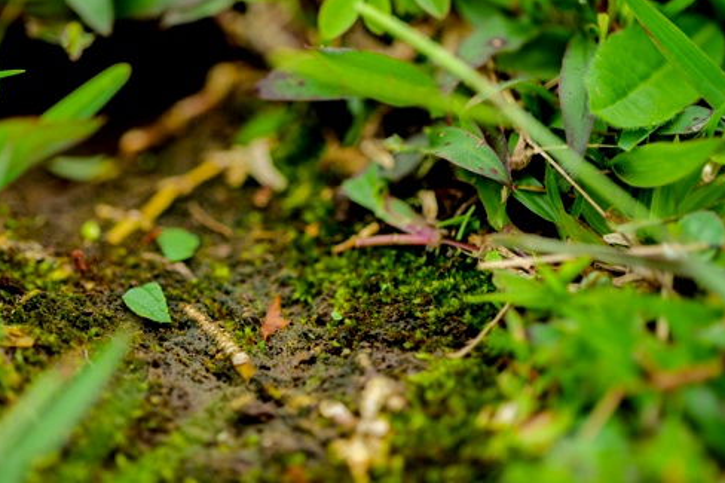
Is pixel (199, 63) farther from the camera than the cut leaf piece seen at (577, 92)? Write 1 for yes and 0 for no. 1
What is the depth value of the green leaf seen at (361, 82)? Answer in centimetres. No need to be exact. Estimated at 21 centimetres.
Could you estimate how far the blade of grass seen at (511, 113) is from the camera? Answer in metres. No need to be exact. I'd estimate 0.19 metres.
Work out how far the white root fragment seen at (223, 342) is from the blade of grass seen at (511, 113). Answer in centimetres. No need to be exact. I get 6 centimetres.
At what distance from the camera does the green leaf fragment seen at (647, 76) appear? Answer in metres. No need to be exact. Depth: 0.21 metres.
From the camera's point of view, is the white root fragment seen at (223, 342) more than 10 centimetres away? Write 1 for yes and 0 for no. 1
